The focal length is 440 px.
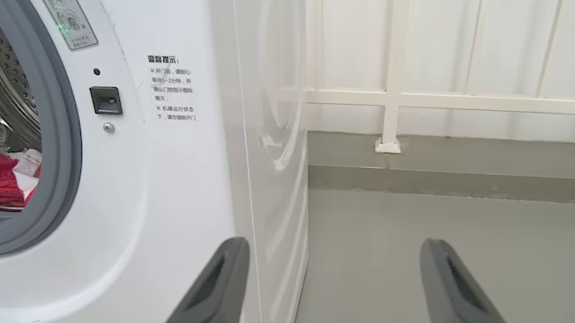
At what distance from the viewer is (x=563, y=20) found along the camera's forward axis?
1092 millimetres

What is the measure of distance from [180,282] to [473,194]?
0.99 m

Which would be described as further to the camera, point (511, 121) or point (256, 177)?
point (511, 121)

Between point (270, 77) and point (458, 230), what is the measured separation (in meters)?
0.74

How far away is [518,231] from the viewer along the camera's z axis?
39.82 inches

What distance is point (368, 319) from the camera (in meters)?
0.76

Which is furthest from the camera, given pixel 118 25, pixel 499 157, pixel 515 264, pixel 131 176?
pixel 499 157

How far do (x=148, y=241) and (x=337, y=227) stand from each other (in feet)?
2.38

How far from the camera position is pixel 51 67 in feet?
1.17

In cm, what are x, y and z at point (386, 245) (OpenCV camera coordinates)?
(22.9, 19.7, 97.7)

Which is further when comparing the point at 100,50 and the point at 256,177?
the point at 256,177

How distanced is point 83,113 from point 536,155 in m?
1.27

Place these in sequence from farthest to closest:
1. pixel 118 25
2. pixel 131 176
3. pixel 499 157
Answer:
pixel 499 157, pixel 131 176, pixel 118 25

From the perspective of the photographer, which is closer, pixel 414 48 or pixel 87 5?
pixel 87 5

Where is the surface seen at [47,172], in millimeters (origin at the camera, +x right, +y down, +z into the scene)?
(-211, 11, 395)

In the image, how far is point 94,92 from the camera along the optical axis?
0.36 m

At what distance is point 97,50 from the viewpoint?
1.136 ft

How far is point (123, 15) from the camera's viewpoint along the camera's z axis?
1.025ft

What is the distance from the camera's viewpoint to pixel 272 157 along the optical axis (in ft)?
1.65

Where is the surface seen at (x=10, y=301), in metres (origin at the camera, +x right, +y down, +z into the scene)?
(-0.304, 0.154, 0.474)

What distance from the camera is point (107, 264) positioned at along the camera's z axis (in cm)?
42.6

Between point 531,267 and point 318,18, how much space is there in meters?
0.90

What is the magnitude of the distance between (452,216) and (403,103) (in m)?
0.37
